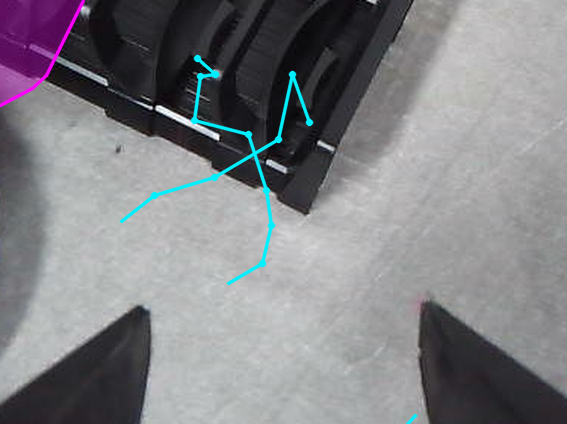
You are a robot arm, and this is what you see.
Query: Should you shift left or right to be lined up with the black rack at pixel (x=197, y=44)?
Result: Easy: left.
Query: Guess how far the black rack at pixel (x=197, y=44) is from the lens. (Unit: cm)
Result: Estimated at 32.9 centimetres.
